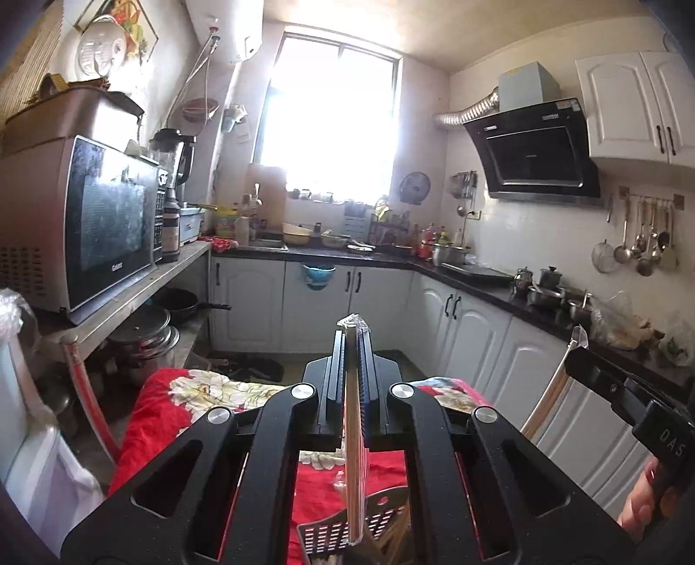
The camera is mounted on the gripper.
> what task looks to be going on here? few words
gripper handling a long thin wooden item
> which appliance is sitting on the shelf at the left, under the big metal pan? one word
Microwave
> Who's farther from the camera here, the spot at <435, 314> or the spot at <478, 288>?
That's the spot at <435, 314>.
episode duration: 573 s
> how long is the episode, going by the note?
The episode is 573 s long.
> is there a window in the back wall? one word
Yes
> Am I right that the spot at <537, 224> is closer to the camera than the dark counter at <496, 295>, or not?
No
